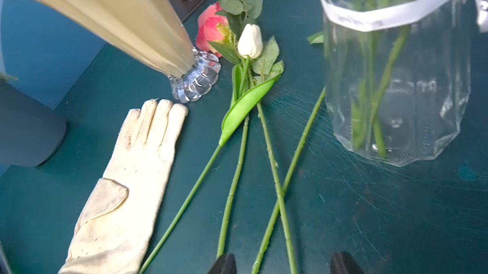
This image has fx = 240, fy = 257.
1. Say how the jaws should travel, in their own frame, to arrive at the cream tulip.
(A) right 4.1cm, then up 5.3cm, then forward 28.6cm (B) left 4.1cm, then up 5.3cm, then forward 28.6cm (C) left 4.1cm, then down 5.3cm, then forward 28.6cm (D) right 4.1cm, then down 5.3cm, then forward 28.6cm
(B) left 4.1cm, then up 5.3cm, then forward 28.6cm
